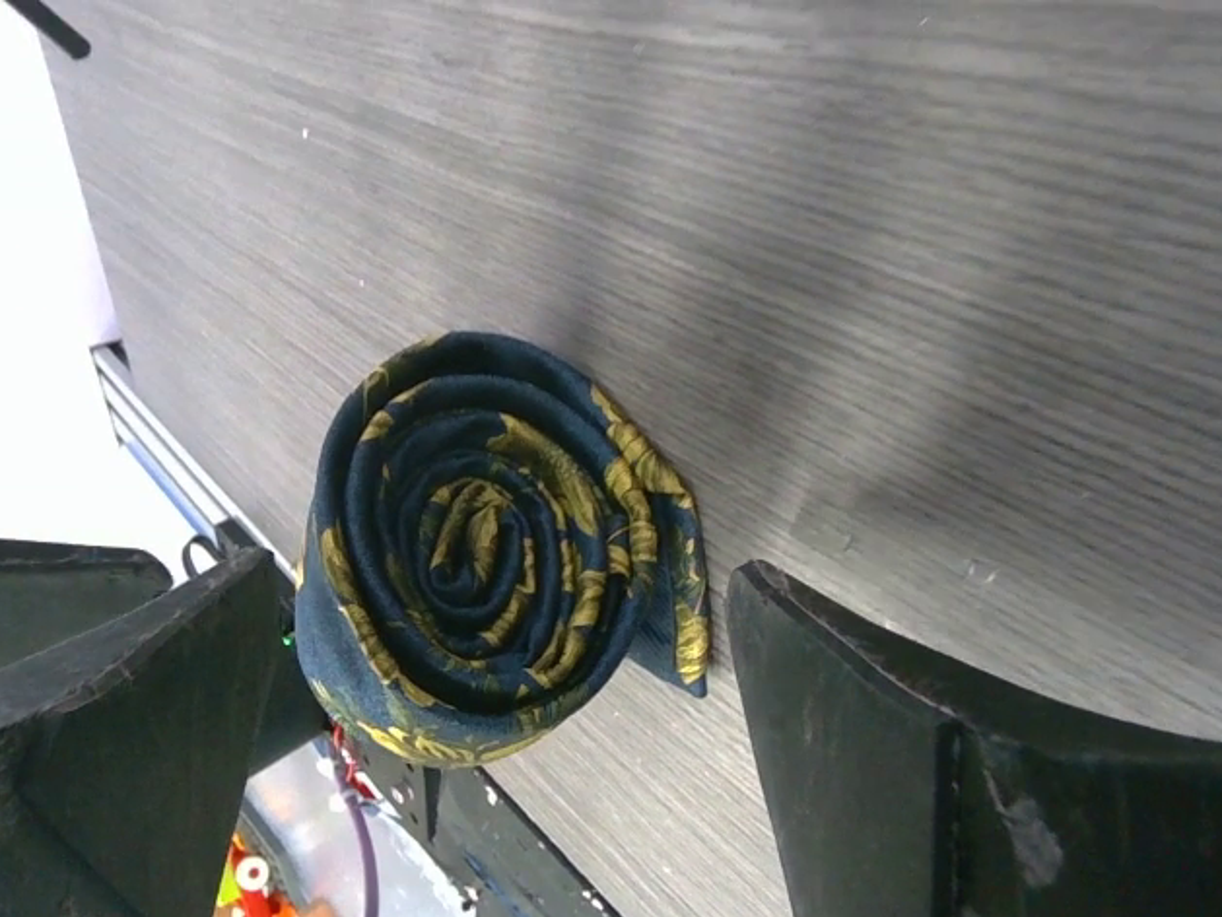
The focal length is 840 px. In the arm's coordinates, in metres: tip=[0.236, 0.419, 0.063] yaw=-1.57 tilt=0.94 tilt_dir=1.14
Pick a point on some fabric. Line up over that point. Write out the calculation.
Fabric: at (502, 562)
Where the gripper would land: (670, 495)
Offset right in the picture ≈ -0.018 m
Offset up in the picture ≈ -0.014 m
Picture right, in the arm's axes = (cos(yaw), sin(yaw)) = (cos(-1.57), sin(-1.57)) = (0.001, -1.000)
Picture up, in the arm's axes = (-sin(yaw), cos(yaw)) = (1.000, 0.001)
Move = offset right · picture right + offset up · picture up = -0.018 · (0.001, -1.000) + (-0.014) · (1.000, 0.001) = (-0.014, 0.018) m
Target = tip + move = (0.236, 0.419) + (-0.014, 0.018) = (0.222, 0.437) m
Distance to move = √((-0.014)² + 0.018²) = 0.023 m
Lined up to begin with (within 0.02 m)? 0.023 ≥ 0.02, so no
